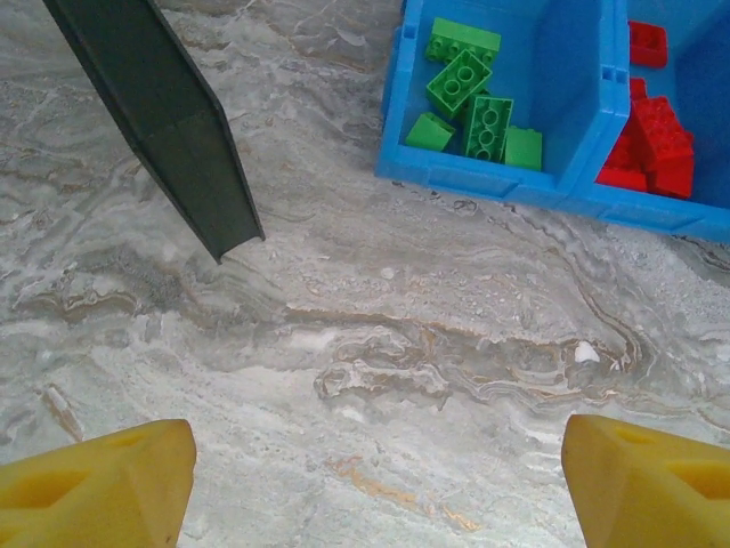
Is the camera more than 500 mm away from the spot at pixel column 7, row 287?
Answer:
No.
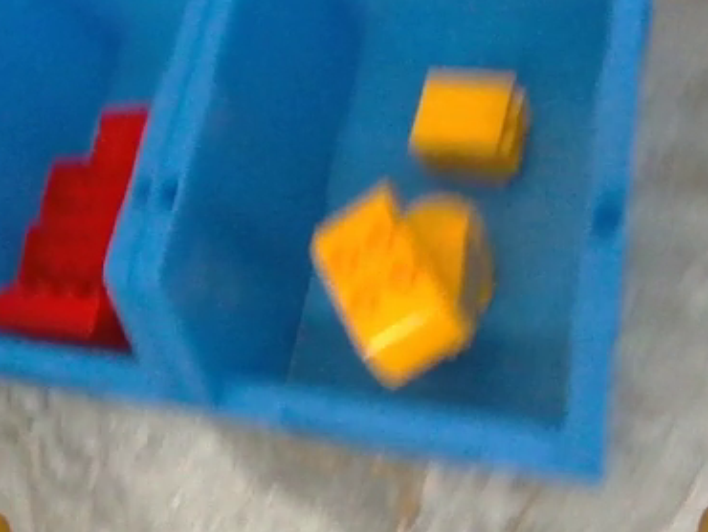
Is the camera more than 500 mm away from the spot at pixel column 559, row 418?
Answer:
No.
